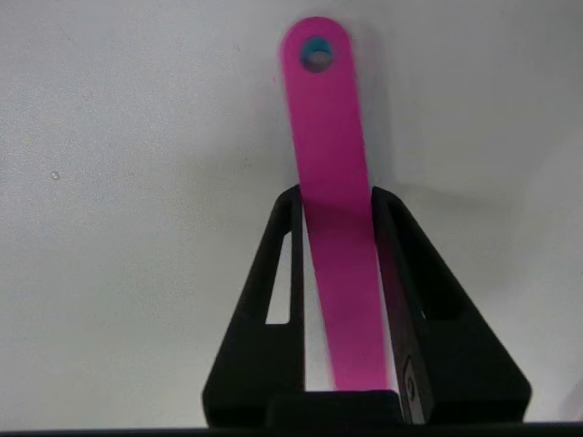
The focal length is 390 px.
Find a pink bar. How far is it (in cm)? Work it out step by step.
Location: (325, 139)
Edge pixels: (304, 210), (370, 200)
Size in the image = sqrt((370 - 304)^2 + (210 - 200)^2) = 67 px
Actual size: about 1.9 cm
Depth = focal length * actual size / size in the image = 390 * 1.9 / 67 = 11.1 cm
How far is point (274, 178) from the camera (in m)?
0.13
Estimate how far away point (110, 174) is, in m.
0.13
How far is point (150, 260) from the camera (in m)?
0.14
